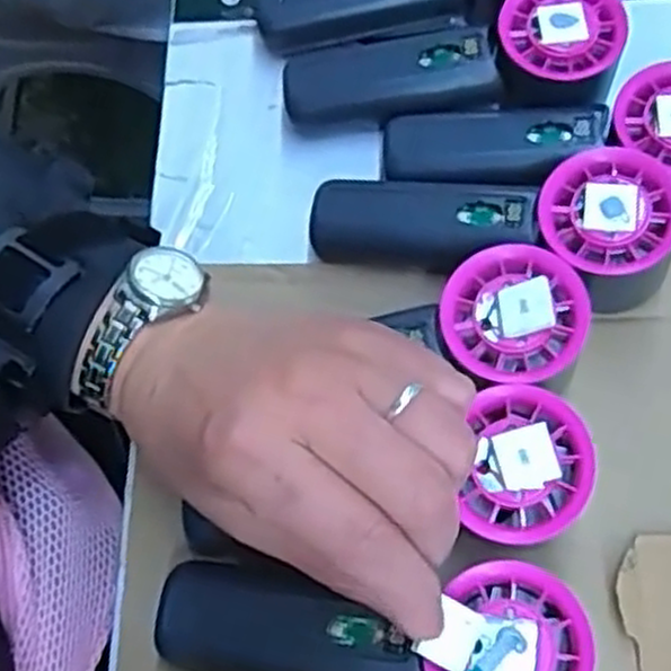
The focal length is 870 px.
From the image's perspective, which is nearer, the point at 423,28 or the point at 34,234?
the point at 34,234

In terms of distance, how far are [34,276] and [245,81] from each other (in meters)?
0.172

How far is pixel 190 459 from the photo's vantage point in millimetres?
277

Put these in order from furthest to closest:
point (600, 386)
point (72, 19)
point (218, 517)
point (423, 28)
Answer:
point (72, 19) → point (423, 28) → point (600, 386) → point (218, 517)

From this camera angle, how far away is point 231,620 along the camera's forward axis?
325mm

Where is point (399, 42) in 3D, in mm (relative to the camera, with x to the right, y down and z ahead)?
(31, -139, 406)

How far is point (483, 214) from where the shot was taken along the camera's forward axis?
0.364 m

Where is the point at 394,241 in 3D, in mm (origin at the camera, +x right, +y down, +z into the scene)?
(26, -41, 375)

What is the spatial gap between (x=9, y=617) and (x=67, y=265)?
150 mm

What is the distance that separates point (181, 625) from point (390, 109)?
239 mm

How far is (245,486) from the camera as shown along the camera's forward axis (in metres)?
0.257

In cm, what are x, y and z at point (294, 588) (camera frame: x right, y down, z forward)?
(-1.4, 9.3, 32.6)

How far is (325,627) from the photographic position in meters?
0.319

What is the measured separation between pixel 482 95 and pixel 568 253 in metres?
0.096

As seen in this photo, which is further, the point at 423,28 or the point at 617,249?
the point at 423,28

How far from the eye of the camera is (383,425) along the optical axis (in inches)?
10.33

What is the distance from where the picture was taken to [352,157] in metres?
0.423

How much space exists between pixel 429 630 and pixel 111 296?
0.159 metres

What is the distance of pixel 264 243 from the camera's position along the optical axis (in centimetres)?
40.8

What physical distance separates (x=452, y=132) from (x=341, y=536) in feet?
0.684

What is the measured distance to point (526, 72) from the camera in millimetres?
377

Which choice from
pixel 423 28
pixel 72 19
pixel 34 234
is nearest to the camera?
pixel 34 234

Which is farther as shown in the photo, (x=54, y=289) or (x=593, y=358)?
(x=593, y=358)
